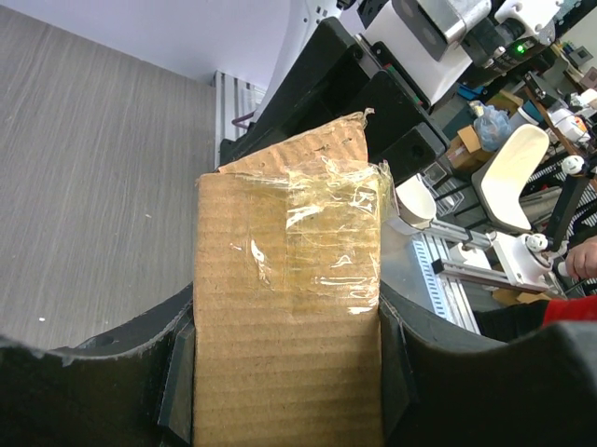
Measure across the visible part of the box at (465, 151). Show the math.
True size ≈ 27.9 cm
Endpoints: (450, 163), (478, 142)
Size in the image = √((478 - 450)² + (163 - 142)²) = 35 px
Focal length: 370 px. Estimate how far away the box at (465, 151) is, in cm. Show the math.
Distance = focal length × true size / size in the image = 370 × 27.9 / 35 = 294.9 cm
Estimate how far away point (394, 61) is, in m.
0.209
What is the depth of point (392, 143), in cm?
21.4
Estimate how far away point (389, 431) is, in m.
0.087
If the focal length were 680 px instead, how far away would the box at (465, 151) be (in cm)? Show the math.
Distance = focal length × true size / size in the image = 680 × 27.9 / 35 = 542.1 cm
